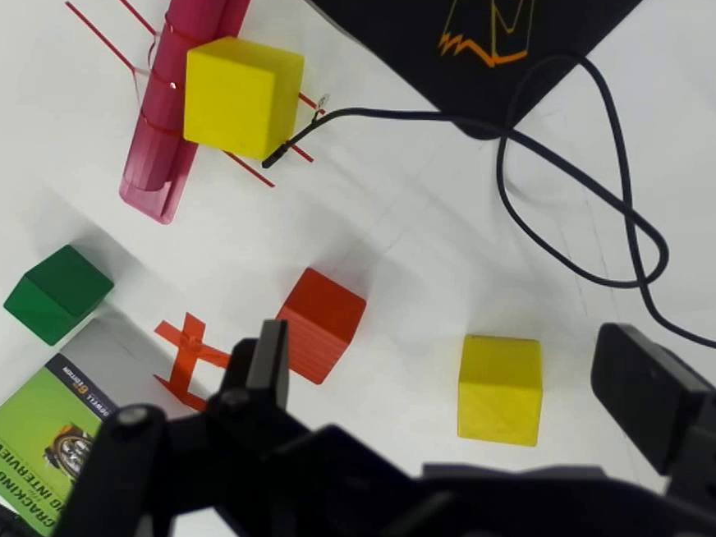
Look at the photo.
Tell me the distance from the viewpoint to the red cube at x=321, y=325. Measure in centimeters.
39.0 centimeters
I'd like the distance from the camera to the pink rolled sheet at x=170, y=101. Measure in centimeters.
36.7 centimeters
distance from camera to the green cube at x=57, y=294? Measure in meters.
0.472 meters
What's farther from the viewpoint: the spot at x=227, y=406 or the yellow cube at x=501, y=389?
the yellow cube at x=501, y=389
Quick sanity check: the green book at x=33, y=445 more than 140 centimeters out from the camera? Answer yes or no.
no
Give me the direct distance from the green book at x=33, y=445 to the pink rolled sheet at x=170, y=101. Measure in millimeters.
408 millimeters
